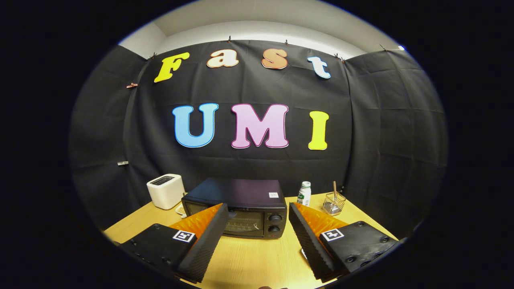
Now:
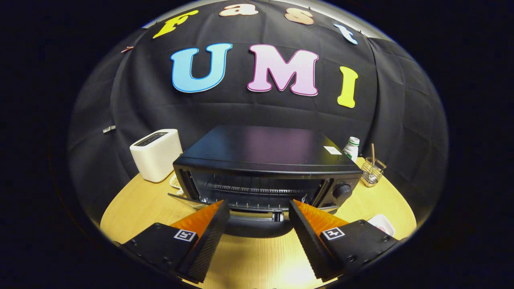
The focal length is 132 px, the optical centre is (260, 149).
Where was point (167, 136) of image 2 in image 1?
[174, 180]
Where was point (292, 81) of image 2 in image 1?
[266, 137]
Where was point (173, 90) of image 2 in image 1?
[176, 143]
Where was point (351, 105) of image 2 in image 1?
[323, 147]
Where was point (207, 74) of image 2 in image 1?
[201, 132]
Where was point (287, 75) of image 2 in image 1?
[261, 132]
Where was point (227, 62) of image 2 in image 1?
[215, 122]
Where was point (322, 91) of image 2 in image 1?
[293, 141]
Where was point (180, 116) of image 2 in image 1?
[182, 164]
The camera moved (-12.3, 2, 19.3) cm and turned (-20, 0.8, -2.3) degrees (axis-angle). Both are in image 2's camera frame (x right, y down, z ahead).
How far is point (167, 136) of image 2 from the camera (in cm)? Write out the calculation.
Same point in image 1: (174, 180)
Lens distortion: too large to triangulate
Depth ~ 38.9 cm
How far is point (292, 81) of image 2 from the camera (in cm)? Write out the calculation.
Same point in image 1: (266, 137)
Lens distortion: too large to triangulate
Depth ~ 55.4 cm
